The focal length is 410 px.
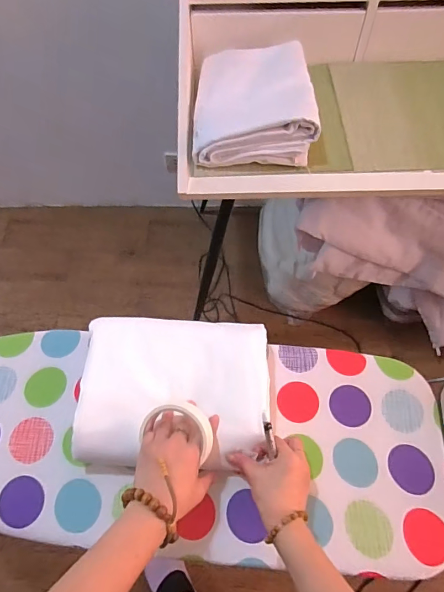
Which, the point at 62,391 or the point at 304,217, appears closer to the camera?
the point at 62,391

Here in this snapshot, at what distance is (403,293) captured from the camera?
3.935ft

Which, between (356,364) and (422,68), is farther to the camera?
(422,68)

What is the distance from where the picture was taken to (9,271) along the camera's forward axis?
1.523 m

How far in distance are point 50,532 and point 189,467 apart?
226 mm

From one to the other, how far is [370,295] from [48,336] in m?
1.069

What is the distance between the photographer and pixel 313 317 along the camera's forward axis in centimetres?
143.5

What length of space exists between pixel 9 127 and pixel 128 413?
1.402m

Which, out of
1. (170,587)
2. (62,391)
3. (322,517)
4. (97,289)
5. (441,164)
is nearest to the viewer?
(322,517)

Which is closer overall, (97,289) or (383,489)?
(383,489)

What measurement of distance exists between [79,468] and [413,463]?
469 mm

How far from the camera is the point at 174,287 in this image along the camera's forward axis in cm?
150.6

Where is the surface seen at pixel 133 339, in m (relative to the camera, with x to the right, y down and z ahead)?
(-0.124, 0.061, 0.571)

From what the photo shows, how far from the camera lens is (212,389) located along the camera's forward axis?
1.856 ft

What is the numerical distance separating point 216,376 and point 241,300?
925 millimetres

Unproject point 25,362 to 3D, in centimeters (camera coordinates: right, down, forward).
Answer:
(-31.2, 10.5, 64.3)

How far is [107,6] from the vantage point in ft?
4.508

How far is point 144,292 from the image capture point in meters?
1.499

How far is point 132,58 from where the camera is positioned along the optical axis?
148.6 cm

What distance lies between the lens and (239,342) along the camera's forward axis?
0.585 m

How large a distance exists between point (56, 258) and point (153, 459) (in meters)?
1.254

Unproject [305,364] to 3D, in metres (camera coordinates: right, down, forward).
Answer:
(0.133, 0.110, 0.648)

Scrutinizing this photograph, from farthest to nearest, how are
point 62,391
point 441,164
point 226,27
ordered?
point 226,27
point 441,164
point 62,391
